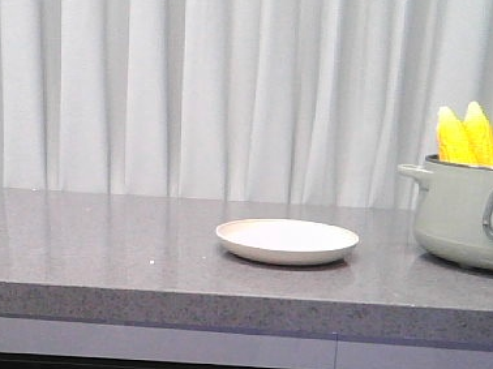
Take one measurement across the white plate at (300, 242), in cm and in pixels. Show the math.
Physical span ≈ 18.8 cm
Endpoints: (218, 237), (356, 246)
Span in the image = √((356 - 218)² + (246 - 237)²) = 138 px
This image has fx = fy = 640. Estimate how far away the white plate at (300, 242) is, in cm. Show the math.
Depth = focal length × physical span / span in the image = 640 × 18.8 / 138 = 87.2 cm
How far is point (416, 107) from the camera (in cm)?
130.8
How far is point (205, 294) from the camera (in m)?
0.709
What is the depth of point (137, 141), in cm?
134.6
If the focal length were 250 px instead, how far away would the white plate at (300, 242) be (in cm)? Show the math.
Depth = focal length × physical span / span in the image = 250 × 18.8 / 138 = 34.1 cm
